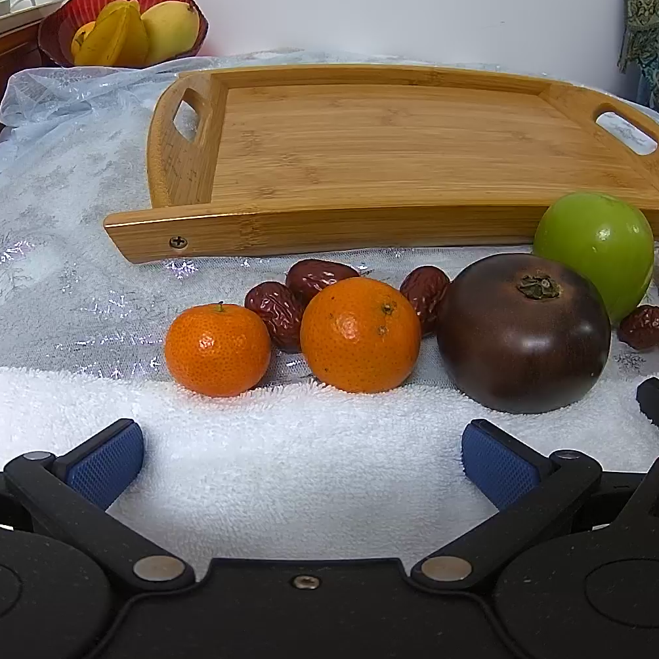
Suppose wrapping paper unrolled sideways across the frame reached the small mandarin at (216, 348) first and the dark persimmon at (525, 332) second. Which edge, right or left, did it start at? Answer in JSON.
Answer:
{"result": "left"}
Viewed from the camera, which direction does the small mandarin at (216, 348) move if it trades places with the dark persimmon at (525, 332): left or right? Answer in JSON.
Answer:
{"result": "right"}
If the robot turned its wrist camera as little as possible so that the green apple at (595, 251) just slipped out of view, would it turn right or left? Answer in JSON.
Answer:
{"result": "left"}
